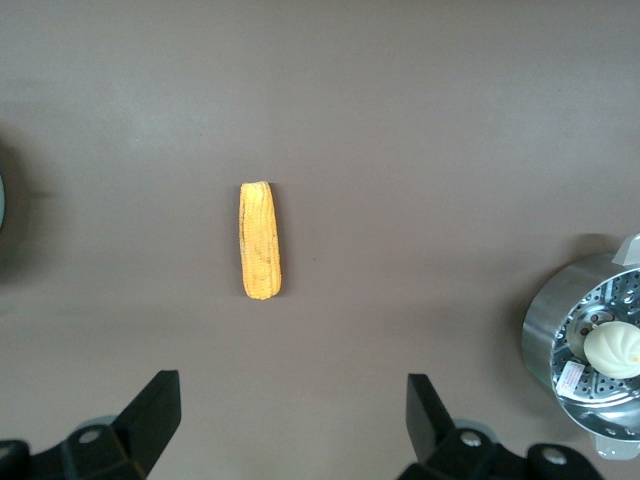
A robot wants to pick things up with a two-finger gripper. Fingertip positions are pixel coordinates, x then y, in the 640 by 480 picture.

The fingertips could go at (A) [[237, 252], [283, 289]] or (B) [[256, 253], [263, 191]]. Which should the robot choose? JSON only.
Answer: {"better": "A", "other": "too_narrow"}

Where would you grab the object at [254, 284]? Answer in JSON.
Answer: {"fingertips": [[236, 240], [286, 238]]}

